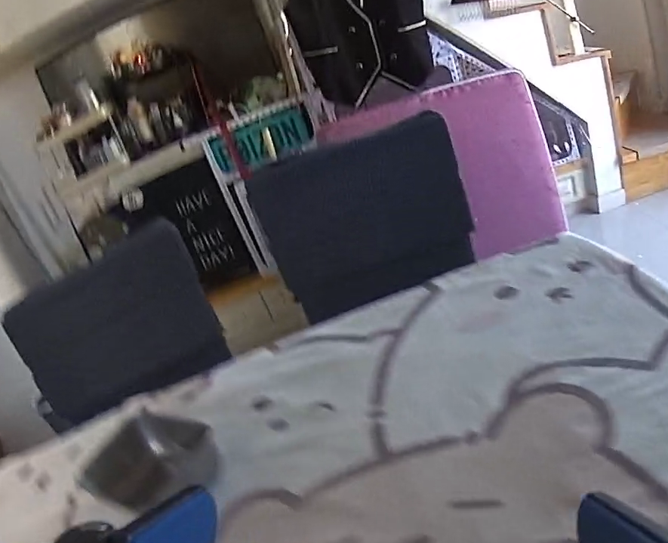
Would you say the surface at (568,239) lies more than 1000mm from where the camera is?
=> no
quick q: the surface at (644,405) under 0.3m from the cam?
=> no
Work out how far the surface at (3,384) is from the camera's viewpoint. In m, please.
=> 2.142m.
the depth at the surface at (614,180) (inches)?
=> Roughly 89.3in.
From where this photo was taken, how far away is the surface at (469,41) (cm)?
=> It's 194.8cm away.
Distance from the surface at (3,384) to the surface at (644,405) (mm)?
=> That's roughly 2486mm.
